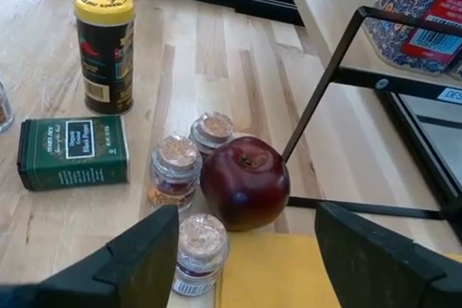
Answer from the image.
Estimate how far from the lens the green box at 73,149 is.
256 millimeters

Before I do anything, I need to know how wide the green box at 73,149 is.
81 millimeters

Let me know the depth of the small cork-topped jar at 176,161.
236 millimeters

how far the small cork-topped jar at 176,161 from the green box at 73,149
88 millimeters

